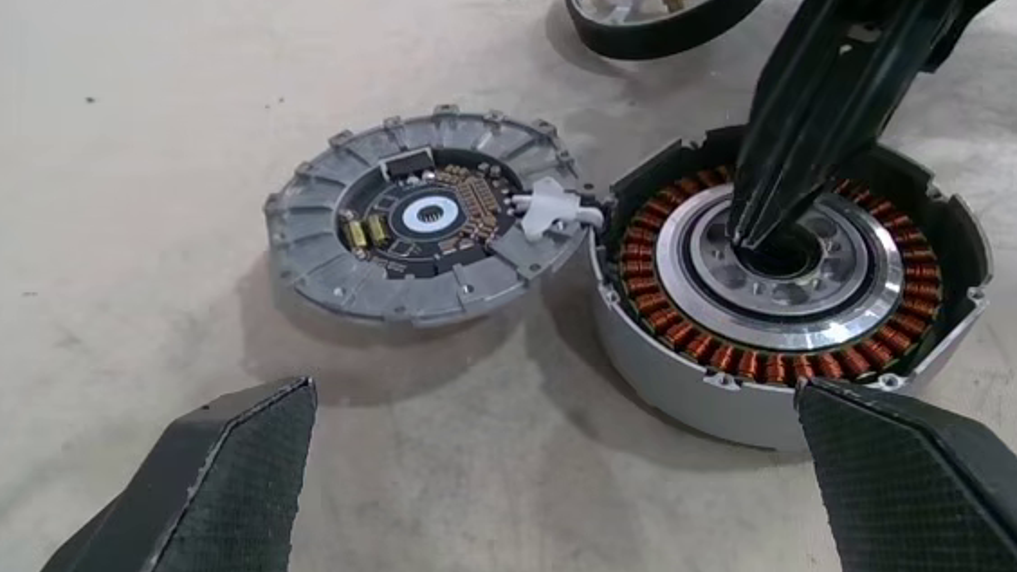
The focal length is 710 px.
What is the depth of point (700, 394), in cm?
16.3
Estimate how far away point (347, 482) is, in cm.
18.8
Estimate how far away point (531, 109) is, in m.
0.280
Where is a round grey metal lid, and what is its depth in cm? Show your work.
Pixel: (395, 228)
Edges: (271, 257), (575, 184)
Size in pixels = √((575 − 271)² + (257 − 184)²) = 313 px
True size ≈ 8.8 cm
Depth = focal length × true size / size in pixels = 710 × 8.8 / 313 = 20.0 cm
